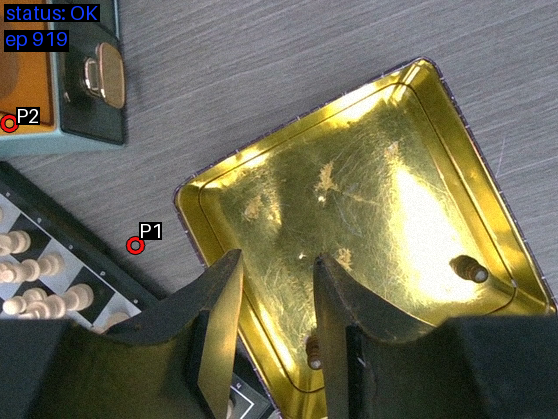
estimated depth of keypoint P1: 28.7 cm
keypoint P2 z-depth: 18.4 cm
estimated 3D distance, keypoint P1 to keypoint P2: 12.5 cm
